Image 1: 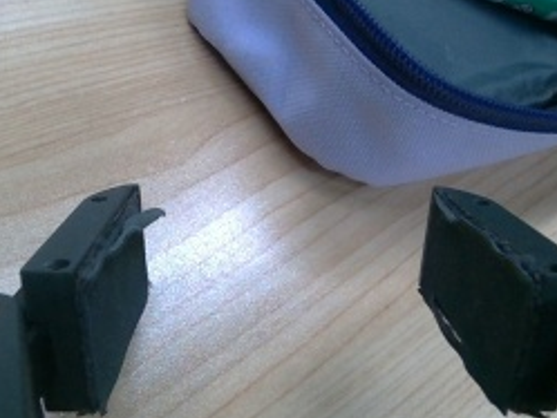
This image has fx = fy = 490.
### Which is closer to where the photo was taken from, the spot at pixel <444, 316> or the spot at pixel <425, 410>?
the spot at pixel <444, 316>

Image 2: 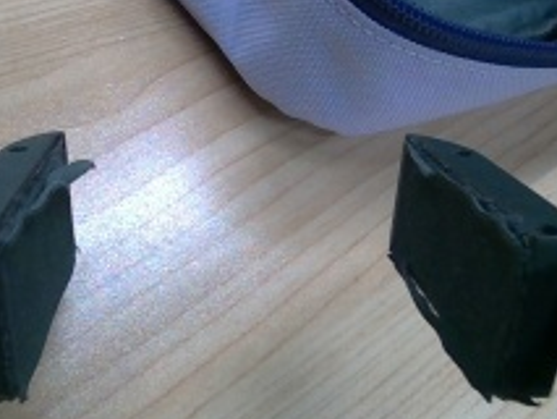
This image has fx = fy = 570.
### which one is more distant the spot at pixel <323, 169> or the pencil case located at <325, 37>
the spot at pixel <323, 169>

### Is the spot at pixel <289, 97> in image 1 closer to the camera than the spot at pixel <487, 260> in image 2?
no

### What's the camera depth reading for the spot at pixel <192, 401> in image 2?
0.112 m

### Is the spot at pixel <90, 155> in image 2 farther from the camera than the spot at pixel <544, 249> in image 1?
yes

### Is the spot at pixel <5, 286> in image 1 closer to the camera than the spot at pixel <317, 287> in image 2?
yes

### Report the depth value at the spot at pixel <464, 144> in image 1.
0.133 m

